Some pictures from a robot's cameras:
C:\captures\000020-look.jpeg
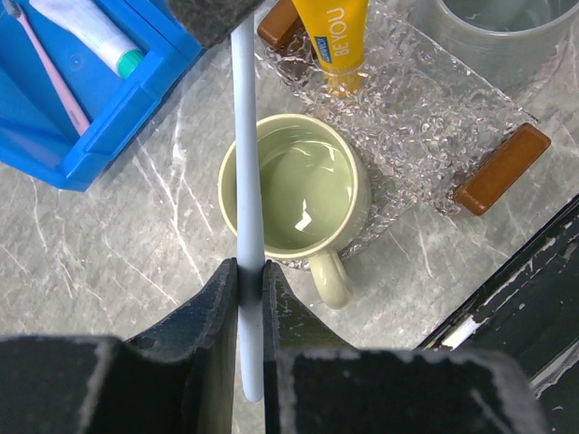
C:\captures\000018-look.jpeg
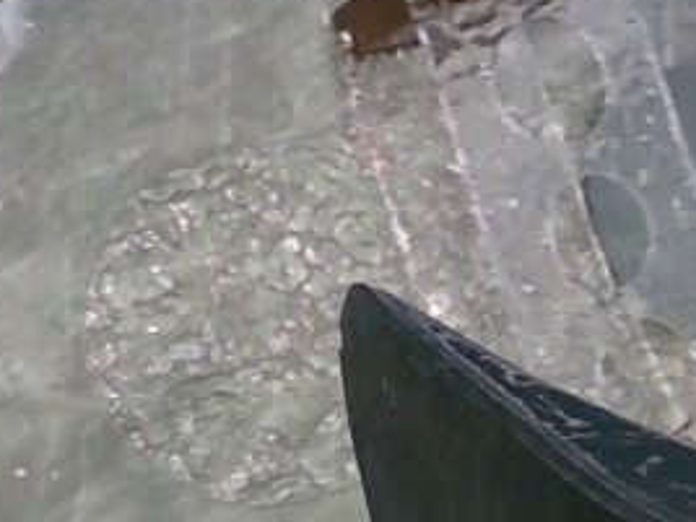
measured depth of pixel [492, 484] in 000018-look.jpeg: 10.5 cm
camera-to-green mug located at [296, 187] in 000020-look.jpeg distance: 33.4 cm
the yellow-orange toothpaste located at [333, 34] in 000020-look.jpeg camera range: 23.5 cm
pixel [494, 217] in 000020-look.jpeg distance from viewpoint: 31.3 cm
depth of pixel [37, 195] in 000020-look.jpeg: 39.7 cm
